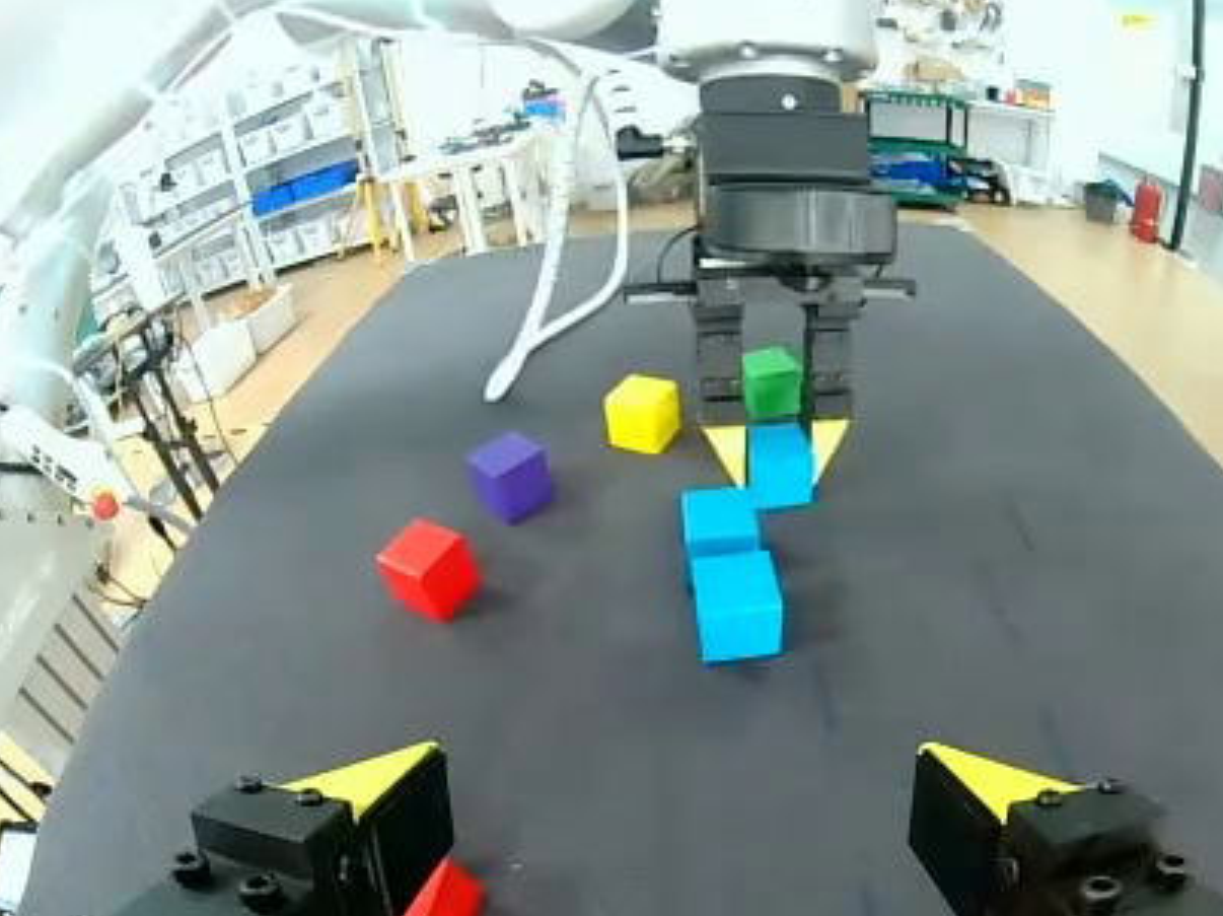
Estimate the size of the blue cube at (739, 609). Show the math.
Real span ≈ 4.1 cm
Endpoints: (733, 554), (745, 660)
Span in pixels = sqrt((745 - 733)^2 + (660 - 554)^2) = 107 px
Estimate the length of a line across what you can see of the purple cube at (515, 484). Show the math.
Real span ≈ 4.0 cm
Endpoints: (494, 441), (529, 512)
Span in pixels = sqrt((529 - 494)^2 + (512 - 441)^2) = 79 px
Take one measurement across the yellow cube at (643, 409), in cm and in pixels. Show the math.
Real span ≈ 4.2 cm
Endpoints: (643, 375), (643, 451)
Span in pixels = 451 - 375 = 76 px
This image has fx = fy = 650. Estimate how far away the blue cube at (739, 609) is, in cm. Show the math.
Distance = focal length * real span / span in pixels = 650 * 4.1 / 107 = 24.9 cm
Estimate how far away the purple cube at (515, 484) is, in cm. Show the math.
Distance = focal length * real span / span in pixels = 650 * 4.0 / 79 = 32.9 cm
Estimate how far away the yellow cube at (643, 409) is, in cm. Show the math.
Distance = focal length * real span / span in pixels = 650 * 4.2 / 76 = 35.9 cm
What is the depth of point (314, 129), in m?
3.156
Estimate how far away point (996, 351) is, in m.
0.427
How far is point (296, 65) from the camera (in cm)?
282.9
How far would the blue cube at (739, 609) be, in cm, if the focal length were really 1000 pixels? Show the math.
Distance = focal length * real span / span in pixels = 1000 * 4.1 / 107 = 38.3 cm
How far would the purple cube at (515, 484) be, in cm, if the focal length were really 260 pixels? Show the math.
Distance = focal length * real span / span in pixels = 260 * 4.0 / 79 = 13.2 cm
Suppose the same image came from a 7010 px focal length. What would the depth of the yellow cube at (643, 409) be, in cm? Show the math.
Distance = focal length * real span / span in pixels = 7010 * 4.2 / 76 = 387.4 cm
